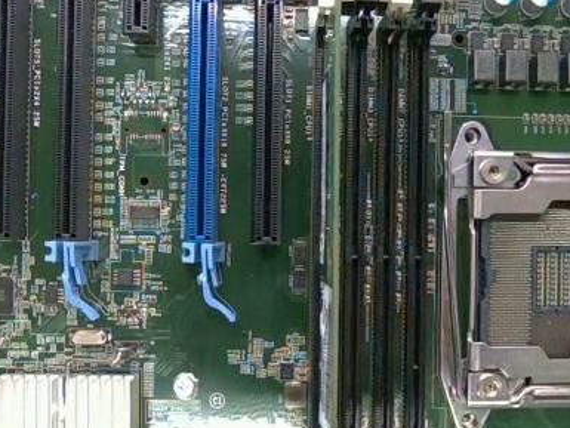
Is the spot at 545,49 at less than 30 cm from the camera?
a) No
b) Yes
b
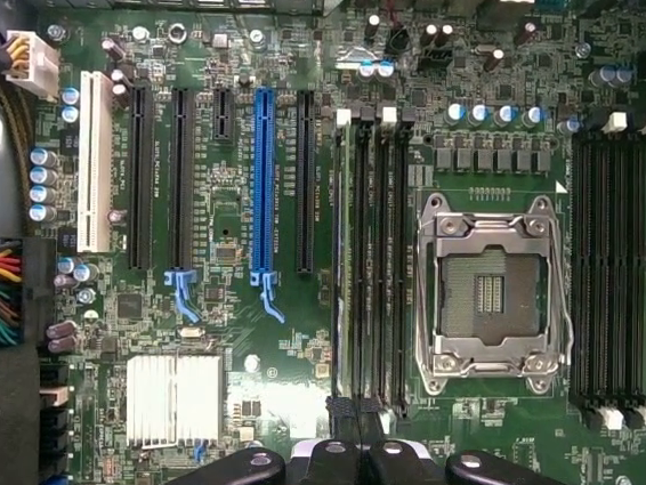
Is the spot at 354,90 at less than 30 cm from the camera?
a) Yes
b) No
a
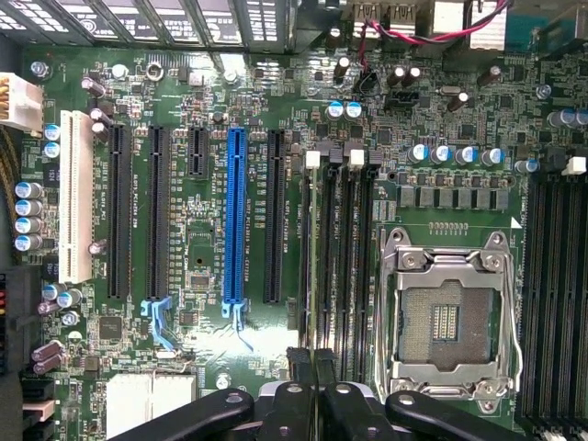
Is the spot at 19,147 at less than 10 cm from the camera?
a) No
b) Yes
a
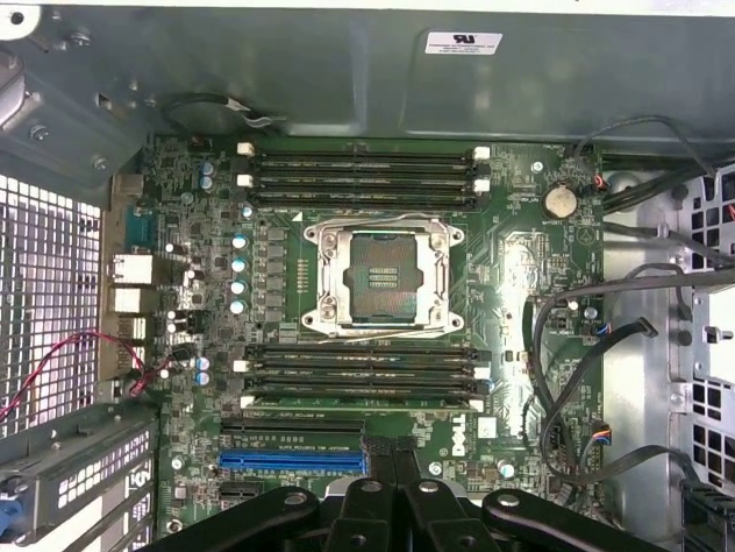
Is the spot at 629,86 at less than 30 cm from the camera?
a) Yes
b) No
a
